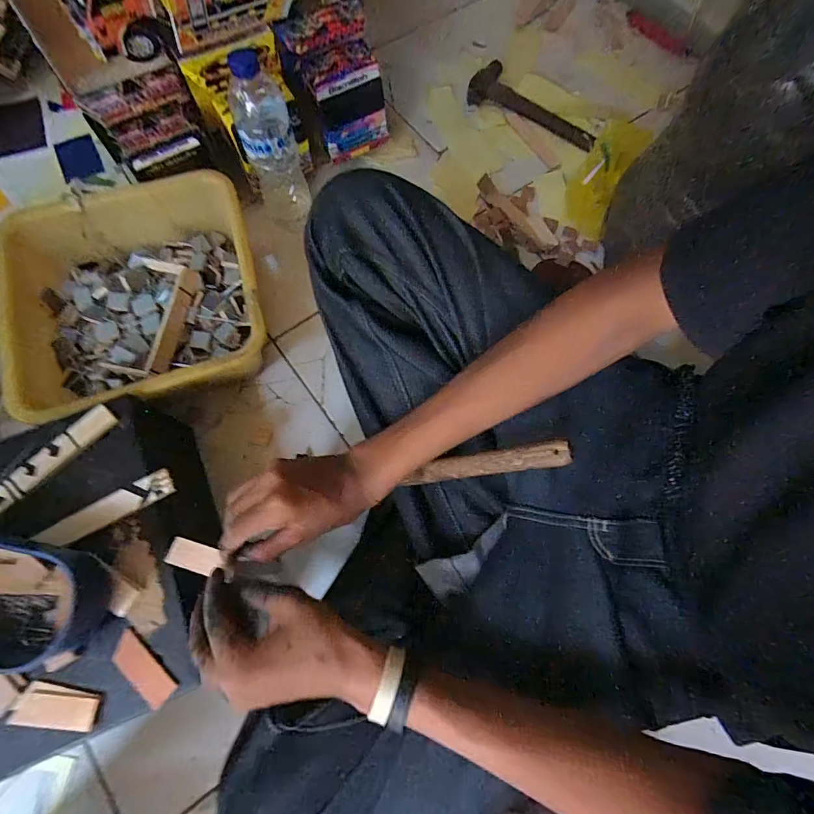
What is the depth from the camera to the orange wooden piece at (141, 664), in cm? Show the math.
Edges: (118, 640), (168, 699)
True span across the view ≈ 6.2 cm
Span in the image = √((168 − 118)² + (699 − 640)²) = 77 px
Focal length ≈ 430 px
Depth = focal length × true span / span in the image = 430 × 6.2 / 77 = 34.6 cm
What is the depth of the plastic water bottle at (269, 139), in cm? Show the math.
Edges: (241, 49), (292, 226)
True span across the view ≈ 24.2 cm
Span in the image = √((292 − 241)² + (226 − 49)²) = 184 px
Depth = focal length × true span / span in the image = 430 × 24.2 / 184 = 56.6 cm
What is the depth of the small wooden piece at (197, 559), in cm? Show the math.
Edges: (169, 548), (223, 565)
True span across the view ≈ 5.0 cm
Span in the image = √((223 − 169)² + (565 − 548)²) = 57 px
Depth = focal length × true span / span in the image = 430 × 5.0 / 57 = 37.7 cm
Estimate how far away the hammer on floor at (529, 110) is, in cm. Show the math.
Edges: (467, 87), (596, 138)
True span across the view ≈ 23.9 cm
Span in the image = √((596 − 467)² + (138 − 87)²) = 139 px
Depth = focal length × true span / span in the image = 430 × 23.9 / 139 = 73.9 cm
